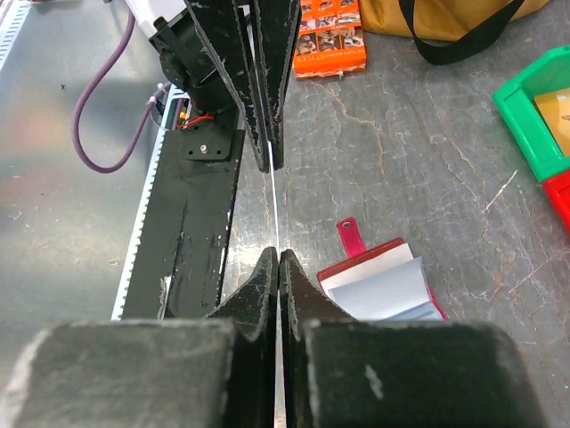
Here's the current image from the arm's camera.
Q: Is it more than 52 centimeters from the camera to the surface at <389, 242>?
A: no
Q: From this vantage point, how far off is the surface at <101, 397>? Answer in cm.
A: 3.0 centimeters
Q: Based on this photo, what's the distance between the surface at <168, 187> and the surface at <389, 242>? Answer in cm.
A: 28.8 centimeters
Q: Is the surface at <141, 178> located more distant from the camera compared to the surface at <212, 24>?
A: yes
Q: Tell me how far into the scene the surface at <119, 60> sits, measured from the camera. Answer in cm.
A: 57.4 centimeters
